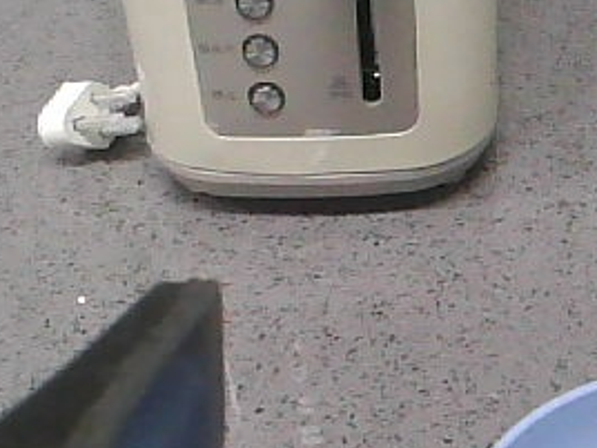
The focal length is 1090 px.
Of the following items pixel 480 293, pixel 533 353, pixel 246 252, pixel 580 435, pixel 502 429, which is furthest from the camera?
pixel 246 252

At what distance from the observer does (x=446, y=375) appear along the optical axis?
1.266 ft

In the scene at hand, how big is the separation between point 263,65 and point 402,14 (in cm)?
5.7

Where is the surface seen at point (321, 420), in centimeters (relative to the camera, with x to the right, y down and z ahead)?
(0.8, 6.5, 37.8)

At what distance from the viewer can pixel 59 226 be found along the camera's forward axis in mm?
475

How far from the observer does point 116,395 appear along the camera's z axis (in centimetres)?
9.3

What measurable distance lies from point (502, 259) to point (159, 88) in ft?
0.493

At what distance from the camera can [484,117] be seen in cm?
43.8

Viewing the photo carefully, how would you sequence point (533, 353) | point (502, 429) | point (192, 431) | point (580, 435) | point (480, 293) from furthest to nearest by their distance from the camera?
1. point (480, 293)
2. point (533, 353)
3. point (502, 429)
4. point (580, 435)
5. point (192, 431)

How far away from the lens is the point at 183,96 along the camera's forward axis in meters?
0.429

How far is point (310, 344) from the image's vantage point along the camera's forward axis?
405 millimetres

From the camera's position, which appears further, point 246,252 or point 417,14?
point 246,252

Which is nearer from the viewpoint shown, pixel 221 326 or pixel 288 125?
pixel 221 326

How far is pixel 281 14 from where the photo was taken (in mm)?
393

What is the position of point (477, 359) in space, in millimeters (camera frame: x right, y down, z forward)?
(63, 48, 389)

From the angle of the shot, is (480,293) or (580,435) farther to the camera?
(480,293)

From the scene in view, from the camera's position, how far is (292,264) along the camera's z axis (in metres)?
0.440

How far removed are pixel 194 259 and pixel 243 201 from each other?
39 millimetres

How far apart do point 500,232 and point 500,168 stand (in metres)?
0.044

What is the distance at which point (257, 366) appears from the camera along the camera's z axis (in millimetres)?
400

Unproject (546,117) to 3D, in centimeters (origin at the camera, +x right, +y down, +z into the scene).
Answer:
(11.5, -4.9, 49.9)

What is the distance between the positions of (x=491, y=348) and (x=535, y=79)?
0.181m
